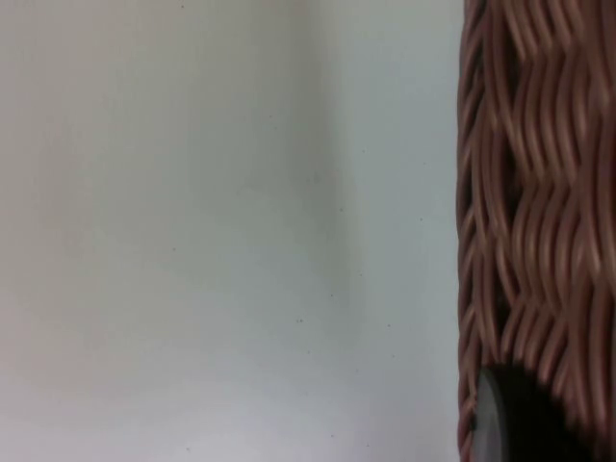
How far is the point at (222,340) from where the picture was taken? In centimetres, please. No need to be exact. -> 33
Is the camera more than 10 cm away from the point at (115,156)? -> yes
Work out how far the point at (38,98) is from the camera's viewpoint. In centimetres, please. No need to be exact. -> 29
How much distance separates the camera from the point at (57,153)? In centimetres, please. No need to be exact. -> 29
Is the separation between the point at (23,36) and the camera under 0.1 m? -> no
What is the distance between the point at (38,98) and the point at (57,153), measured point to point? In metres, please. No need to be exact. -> 0.03
